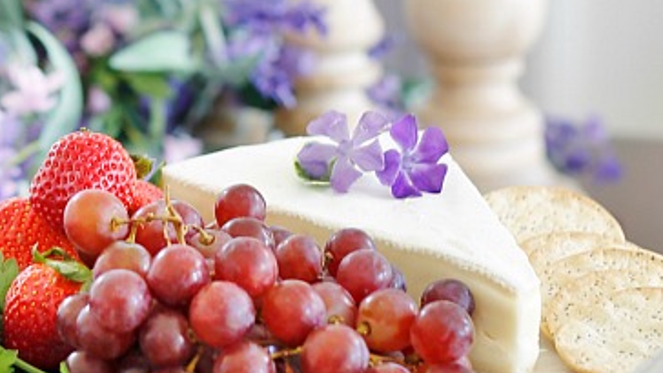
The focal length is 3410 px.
1. Measure how far the round cracker at pixel x=550, y=211 and the wedge of brie cheese at pixel x=396, y=231 are from each other.
(a) 28cm
(b) 14cm
(b)
2. the depth at the round cracker at pixel x=550, y=211?
(a) 62cm
(b) 122cm
(b)
3. dist pixel x=387, y=157 to pixel x=91, y=33?
(a) 84cm
(b) 43cm
(b)
4. Of the two, pixel x=91, y=33 and pixel x=212, y=302, which is closest to the camera?
(a) pixel x=91, y=33
(b) pixel x=212, y=302
(b)
5. Could you estimate how far the wedge of brie cheese at pixel x=396, y=231 is from the camera?
(a) 43cm
(b) 109cm
(c) 27cm
(d) 69cm
(b)
6. What's the camera's distance to pixel x=418, y=237?
(a) 209cm
(b) 109cm
(b)
7. Can you measure pixel x=212, y=302 to pixel x=418, y=237?
(a) 10cm
(b) 6cm
(a)
8. How far does the camera sit from pixel x=387, y=157?
(a) 112cm
(b) 216cm
(a)
